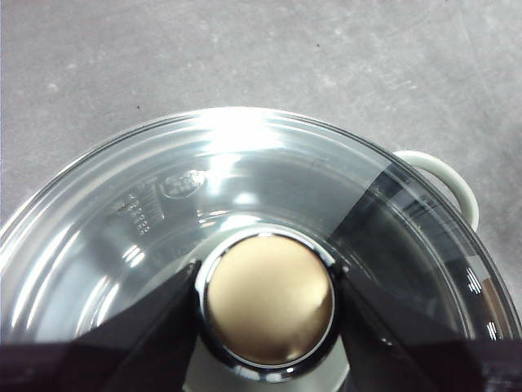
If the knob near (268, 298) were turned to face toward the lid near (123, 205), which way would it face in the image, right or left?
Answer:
Left
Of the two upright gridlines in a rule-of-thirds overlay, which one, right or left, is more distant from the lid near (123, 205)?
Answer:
Right
